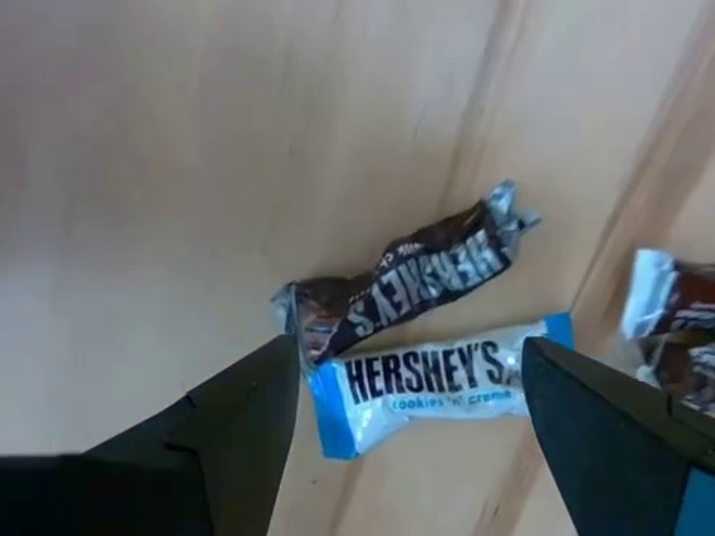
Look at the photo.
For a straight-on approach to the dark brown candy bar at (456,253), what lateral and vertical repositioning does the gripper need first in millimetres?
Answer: 15 mm right, then 13 mm up
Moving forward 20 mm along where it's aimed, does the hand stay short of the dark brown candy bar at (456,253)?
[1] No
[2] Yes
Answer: [2] Yes
